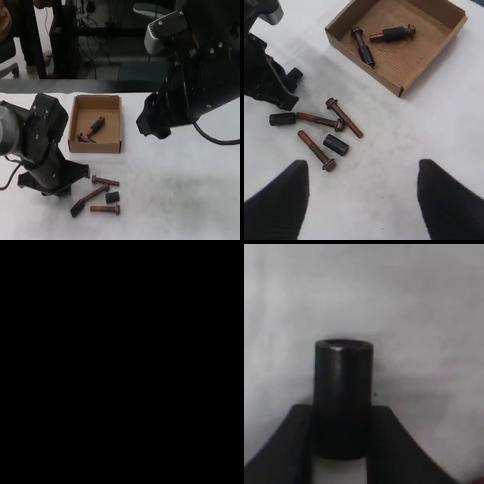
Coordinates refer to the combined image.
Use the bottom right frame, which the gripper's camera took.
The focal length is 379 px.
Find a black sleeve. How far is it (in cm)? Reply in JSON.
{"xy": [344, 386], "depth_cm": 11.2}
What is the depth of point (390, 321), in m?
0.127
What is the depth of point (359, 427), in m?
0.114
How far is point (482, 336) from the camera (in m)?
0.132
